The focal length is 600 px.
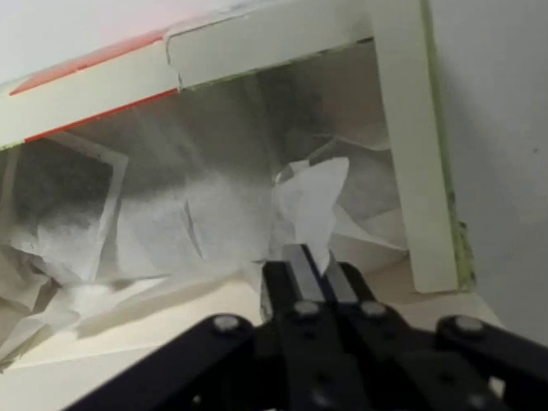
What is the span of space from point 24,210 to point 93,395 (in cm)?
22.9

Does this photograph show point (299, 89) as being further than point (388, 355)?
Yes

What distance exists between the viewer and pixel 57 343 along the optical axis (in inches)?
11.98

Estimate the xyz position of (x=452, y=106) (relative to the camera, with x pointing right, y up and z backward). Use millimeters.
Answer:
(99, 56, -350)

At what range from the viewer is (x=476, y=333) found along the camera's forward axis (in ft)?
0.406

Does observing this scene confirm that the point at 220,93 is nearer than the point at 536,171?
Yes

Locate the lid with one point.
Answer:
(66, 388)

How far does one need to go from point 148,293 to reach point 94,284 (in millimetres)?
33

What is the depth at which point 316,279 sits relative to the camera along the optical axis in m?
0.148

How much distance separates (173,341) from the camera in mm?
115

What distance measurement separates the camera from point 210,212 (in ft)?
0.943

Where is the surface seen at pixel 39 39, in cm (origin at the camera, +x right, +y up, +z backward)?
(-13.9, 9.8, -34.3)

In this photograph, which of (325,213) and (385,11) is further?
(385,11)

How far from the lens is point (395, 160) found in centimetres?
22.4

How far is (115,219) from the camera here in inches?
11.64

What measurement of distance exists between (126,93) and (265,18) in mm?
58

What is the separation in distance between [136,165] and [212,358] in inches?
7.46

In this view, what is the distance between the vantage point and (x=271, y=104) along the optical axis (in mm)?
281
